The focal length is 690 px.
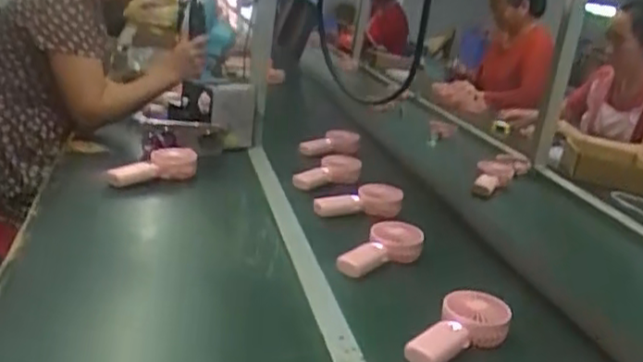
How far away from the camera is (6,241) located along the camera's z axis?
1.695m

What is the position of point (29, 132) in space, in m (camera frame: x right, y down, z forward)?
(-0.657, -0.108, 1.539)

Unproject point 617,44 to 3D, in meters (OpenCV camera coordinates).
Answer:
(0.900, -0.413, 2.086)

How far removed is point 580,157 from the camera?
1764 millimetres

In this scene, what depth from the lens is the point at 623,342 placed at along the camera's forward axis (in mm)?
1219

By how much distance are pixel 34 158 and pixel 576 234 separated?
1240 mm

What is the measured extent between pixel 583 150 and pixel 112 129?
1.177m

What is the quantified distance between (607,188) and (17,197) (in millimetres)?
1423

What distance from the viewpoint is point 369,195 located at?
1.300 m

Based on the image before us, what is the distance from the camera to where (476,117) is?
2406mm

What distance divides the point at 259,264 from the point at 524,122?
4.151ft

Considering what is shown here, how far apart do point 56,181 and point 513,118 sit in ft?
4.667

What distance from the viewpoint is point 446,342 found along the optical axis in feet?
2.725

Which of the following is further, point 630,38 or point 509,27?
point 509,27

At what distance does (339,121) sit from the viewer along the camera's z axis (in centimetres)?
197.2

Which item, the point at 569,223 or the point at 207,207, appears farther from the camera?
the point at 569,223

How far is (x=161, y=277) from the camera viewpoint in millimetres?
1007

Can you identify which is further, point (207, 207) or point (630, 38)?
point (630, 38)

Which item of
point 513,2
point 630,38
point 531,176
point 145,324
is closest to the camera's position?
point 145,324

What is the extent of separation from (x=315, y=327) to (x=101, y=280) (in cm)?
31.5

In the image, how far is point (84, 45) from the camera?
4.752 feet

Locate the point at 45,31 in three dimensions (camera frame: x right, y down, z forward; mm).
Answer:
(-573, -312, 1424)

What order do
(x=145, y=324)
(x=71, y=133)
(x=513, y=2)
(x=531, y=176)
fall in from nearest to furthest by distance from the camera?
(x=145, y=324) < (x=71, y=133) < (x=531, y=176) < (x=513, y=2)
